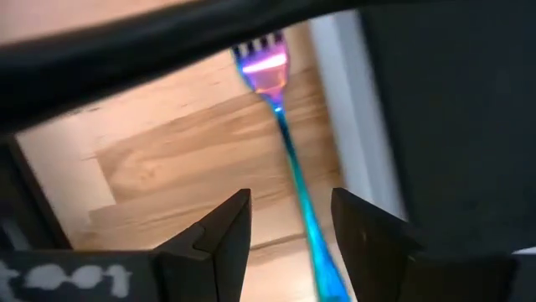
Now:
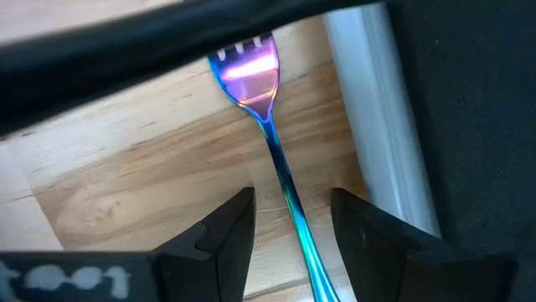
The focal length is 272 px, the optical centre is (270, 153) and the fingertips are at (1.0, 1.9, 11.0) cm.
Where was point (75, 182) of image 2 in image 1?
[128, 148]
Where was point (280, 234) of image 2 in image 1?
[283, 196]
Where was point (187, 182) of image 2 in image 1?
[214, 151]
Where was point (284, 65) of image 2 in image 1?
[291, 61]
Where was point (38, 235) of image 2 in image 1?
[97, 189]
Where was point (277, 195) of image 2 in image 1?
[283, 164]
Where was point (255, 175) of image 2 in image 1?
[266, 148]
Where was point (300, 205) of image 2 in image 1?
[299, 173]
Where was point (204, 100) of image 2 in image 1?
[229, 87]
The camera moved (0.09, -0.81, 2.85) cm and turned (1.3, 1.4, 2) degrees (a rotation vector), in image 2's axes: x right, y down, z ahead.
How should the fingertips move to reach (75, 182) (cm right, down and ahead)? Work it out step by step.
Same point in image 1: (128, 148)
Lens distortion: small
Corrected for the turn = (128, 148) rotated by (-1.3, -1.4, -2) degrees = (119, 159)
Parallax in x = 119 − 75 = 44 px
Pixels from centre = 119 − 270 = -151 px
Depth = (focal length × move right − pixels from centre × move ahead) / parallax = (272 × 0.09 − (-151) × 2.85) / 44 = (24.48 − (-430.35)) / 44 = 454.83 / 44 = 10.3 cm
Right of the camera = (x − centre x) × depth / focal length = (75 − 270) × 10.3 / 272 = -7.4 cm
Down from the camera = (y − centre y) × depth / focal length = (182 − 153) × 10.3 / 272 = 1.1 cm
Offset = (right, down, depth) − fingertips = (-7.4, 1.1, 10.3) − (1.0, 1.9, 11.0) = (-8.4, -0.8, -0.7) cm
Between the fingers? no
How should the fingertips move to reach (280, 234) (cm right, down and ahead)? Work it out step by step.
Same point in image 1: (283, 196)
Lens distortion: small
Corrected for the turn = (283, 196) rotated by (-1.3, -1.4, -2) degrees = (278, 202)
Parallax in y = 202 − 234 = -32 px
Pixels from centre = 202 − 153 = 49 px
Depth = (focal length × move down − pixels from centre × move ahead) / parallax = (272 × (-0.81) − 49 × 2.85) / (-32) = (-220.32 − 139.65) / (-32) = -359.97 / (-32) = 11.2 cm
Right of the camera = (x − centre x) × depth / focal length = (280 − 270) × 11.2 / 272 = 0.4 cm
Down from the camera = (y − centre y) × depth / focal length = (234 − 153) × 11.2 / 272 = 3.3 cm
Offset = (right, down, depth) − fingertips = (0.4, 3.3, 11.2) − (1.0, 1.9, 11.0) = (-0.6, 1.4, 0.2) cm
Between the fingers? maybe
